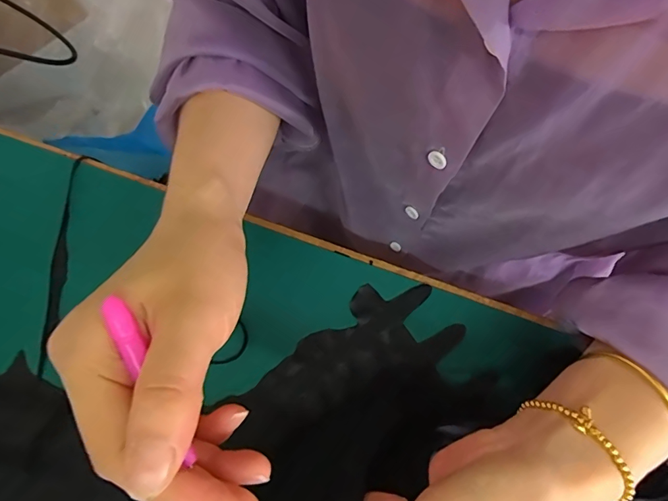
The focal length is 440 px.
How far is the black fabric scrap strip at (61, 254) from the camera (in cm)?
33.7
